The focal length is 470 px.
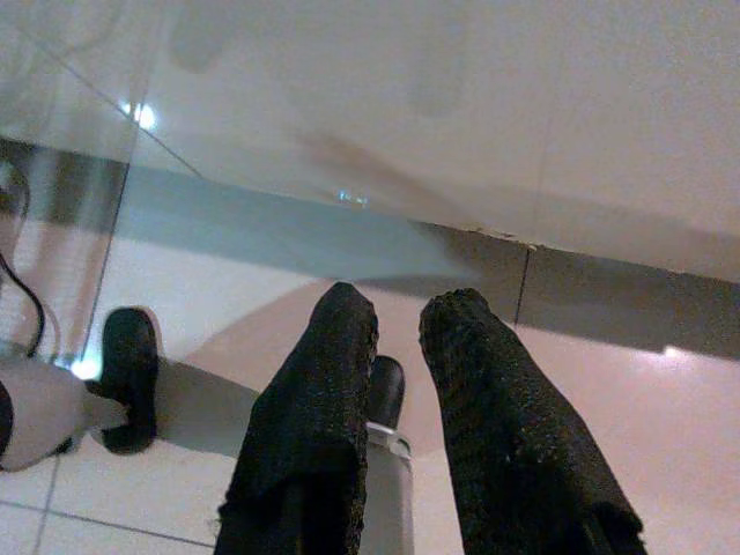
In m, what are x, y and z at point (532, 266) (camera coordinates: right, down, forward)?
(0.228, -0.008, 0.642)

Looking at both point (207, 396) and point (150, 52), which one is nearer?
point (150, 52)

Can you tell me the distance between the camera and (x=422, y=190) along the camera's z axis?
43.4cm

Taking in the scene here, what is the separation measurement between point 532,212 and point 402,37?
266mm

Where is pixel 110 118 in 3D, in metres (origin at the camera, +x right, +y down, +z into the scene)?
(-0.236, -0.141, 0.422)

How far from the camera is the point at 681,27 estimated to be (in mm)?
166

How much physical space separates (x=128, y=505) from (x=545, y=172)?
2.240 feet

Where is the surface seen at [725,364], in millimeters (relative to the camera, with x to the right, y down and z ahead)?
(489, 127, 628)

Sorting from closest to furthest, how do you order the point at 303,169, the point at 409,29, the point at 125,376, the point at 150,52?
the point at 409,29 → the point at 150,52 → the point at 303,169 → the point at 125,376

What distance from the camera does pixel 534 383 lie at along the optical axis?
69mm

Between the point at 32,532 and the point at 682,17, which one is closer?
the point at 682,17

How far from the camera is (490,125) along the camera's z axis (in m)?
0.273

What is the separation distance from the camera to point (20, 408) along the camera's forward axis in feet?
1.240

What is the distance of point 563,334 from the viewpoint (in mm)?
636

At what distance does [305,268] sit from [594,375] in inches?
16.76

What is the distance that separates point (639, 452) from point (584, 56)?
2.019ft

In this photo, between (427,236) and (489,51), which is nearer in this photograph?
(489,51)

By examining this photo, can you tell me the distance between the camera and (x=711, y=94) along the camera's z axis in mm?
203

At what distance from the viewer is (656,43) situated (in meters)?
0.177

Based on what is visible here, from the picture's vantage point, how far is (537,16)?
0.176 m

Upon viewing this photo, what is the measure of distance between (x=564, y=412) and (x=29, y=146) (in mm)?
816

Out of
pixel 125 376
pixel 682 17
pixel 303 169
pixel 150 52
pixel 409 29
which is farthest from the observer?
pixel 125 376

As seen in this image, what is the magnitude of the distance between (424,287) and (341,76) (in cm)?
41.9
